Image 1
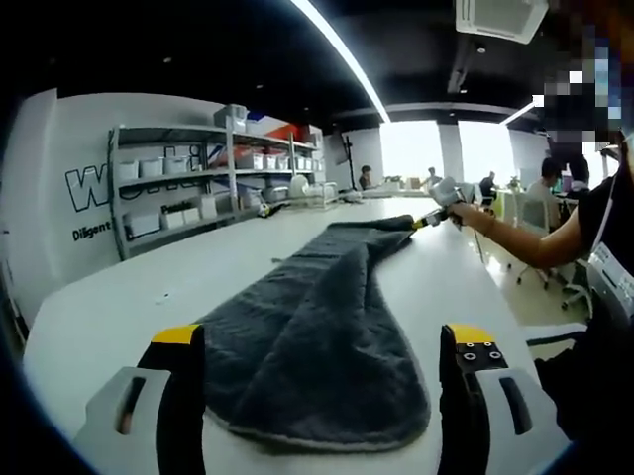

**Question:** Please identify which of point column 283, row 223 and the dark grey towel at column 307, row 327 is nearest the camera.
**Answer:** The dark grey towel at column 307, row 327

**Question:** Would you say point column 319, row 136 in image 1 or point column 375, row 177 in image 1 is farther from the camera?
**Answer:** Point column 375, row 177 in image 1

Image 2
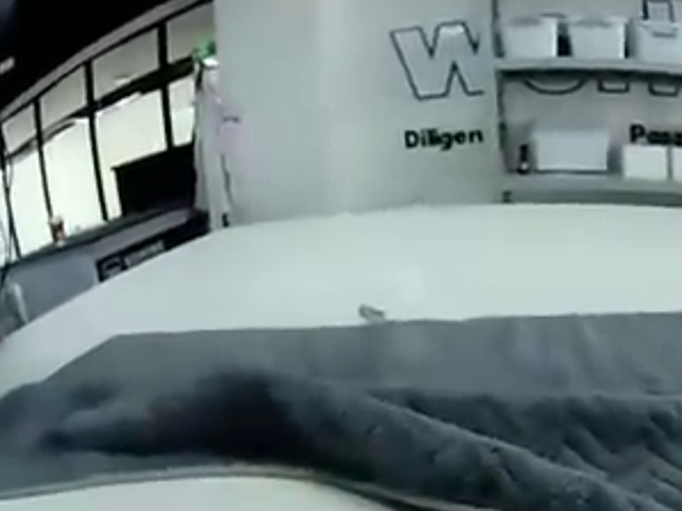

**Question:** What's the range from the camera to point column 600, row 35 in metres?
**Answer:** Around 1.90m

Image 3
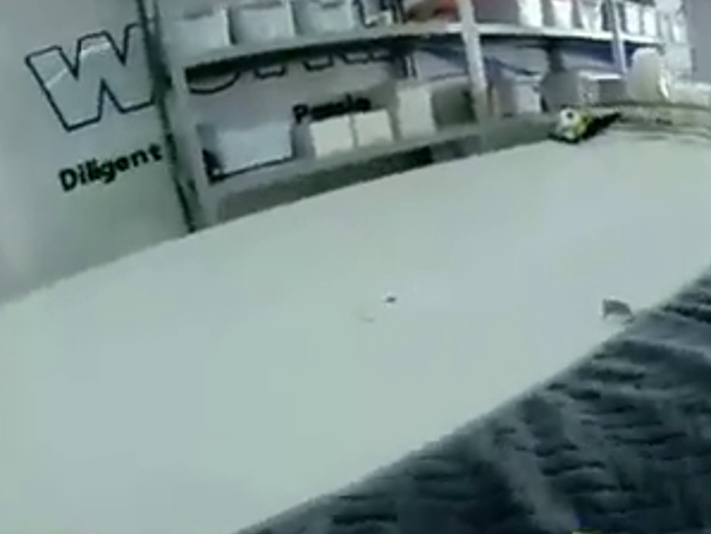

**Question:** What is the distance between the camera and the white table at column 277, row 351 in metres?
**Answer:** Around 0.40m

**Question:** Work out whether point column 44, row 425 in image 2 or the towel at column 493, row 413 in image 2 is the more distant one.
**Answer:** Point column 44, row 425 in image 2

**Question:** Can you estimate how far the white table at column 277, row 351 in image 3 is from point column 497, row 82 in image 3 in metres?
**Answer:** Around 3.03m

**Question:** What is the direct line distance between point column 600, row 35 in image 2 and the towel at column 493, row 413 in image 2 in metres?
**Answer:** Around 2.30m

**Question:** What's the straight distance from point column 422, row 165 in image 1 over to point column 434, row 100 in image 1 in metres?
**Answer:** Around 2.05m

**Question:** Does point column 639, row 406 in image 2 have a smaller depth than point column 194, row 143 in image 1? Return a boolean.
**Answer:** True

